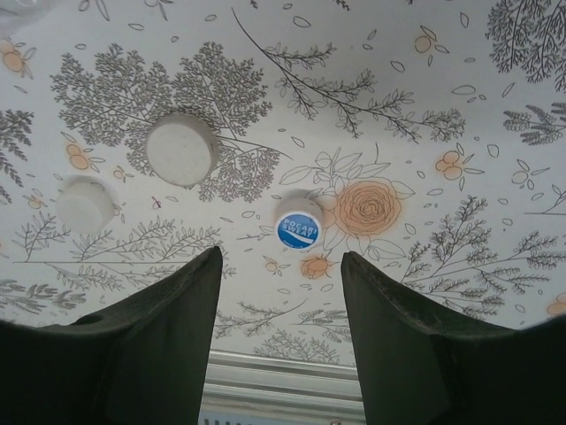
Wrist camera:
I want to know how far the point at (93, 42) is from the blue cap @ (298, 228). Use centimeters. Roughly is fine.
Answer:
15 cm
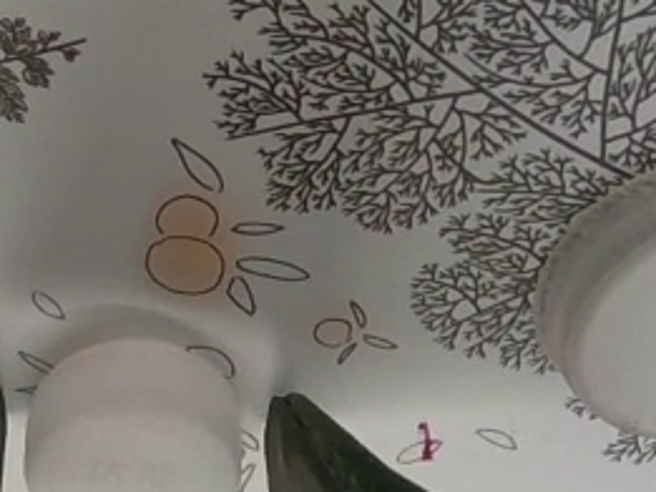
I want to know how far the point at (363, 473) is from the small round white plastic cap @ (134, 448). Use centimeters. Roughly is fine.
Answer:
4 cm
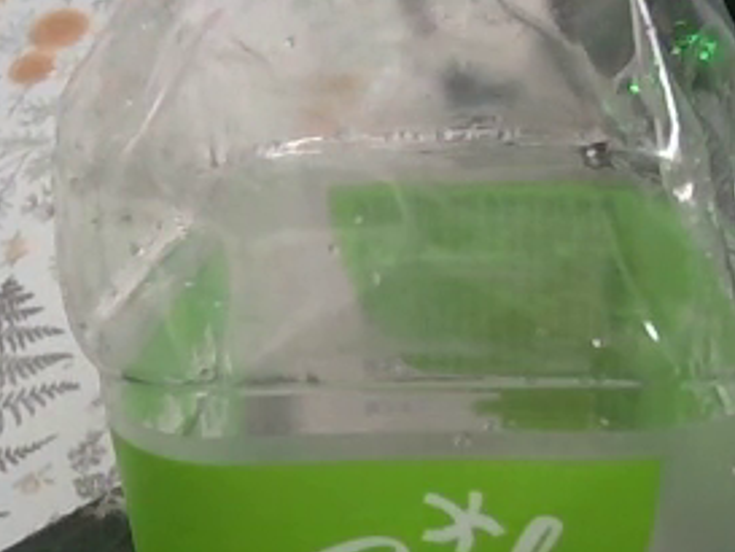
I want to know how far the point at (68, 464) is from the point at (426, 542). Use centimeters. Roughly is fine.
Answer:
47 cm
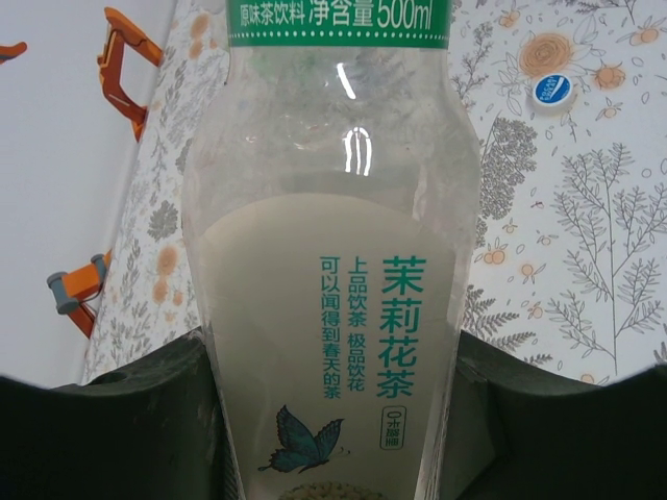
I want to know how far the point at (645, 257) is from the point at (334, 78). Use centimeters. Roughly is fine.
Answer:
31 cm
